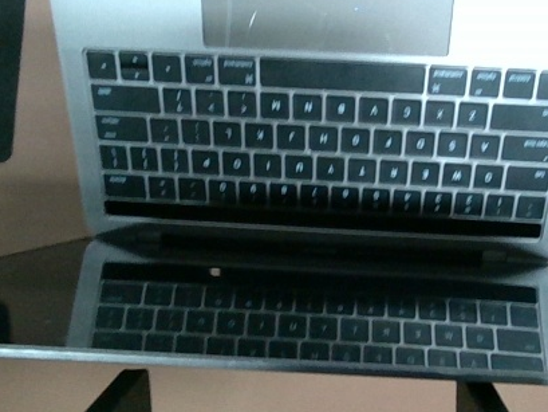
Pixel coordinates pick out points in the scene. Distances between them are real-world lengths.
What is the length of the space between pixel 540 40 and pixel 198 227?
0.759ft

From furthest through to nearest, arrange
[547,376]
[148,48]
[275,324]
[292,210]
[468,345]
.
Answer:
[292,210], [148,48], [275,324], [468,345], [547,376]

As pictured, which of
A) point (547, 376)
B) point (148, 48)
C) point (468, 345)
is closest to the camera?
point (547, 376)

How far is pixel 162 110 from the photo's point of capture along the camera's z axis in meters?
0.313

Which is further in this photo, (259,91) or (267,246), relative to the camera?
(267,246)

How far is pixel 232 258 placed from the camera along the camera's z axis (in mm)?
300

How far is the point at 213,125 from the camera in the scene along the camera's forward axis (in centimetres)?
31.1

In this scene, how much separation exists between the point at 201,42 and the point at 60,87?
3.68 inches

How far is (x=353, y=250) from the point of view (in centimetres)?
33.1

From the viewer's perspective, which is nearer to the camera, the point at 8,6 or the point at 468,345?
the point at 468,345

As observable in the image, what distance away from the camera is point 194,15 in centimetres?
28.7

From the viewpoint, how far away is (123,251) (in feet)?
1.031

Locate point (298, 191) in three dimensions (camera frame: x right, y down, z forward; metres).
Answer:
(0.016, -0.009, 0.321)

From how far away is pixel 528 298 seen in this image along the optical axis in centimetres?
22.3

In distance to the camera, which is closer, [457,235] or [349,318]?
[349,318]

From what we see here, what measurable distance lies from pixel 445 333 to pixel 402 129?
14.9 centimetres

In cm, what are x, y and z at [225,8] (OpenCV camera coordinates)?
(-2.6, -10.7, 28.3)

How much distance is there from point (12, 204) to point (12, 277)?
0.423 feet

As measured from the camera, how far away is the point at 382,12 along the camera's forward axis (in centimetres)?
27.0

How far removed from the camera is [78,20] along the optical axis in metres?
0.300

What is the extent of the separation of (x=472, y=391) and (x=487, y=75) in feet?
0.648

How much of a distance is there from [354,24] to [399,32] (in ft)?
0.083

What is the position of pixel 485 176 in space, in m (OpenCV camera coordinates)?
(0.126, -0.017, 0.296)
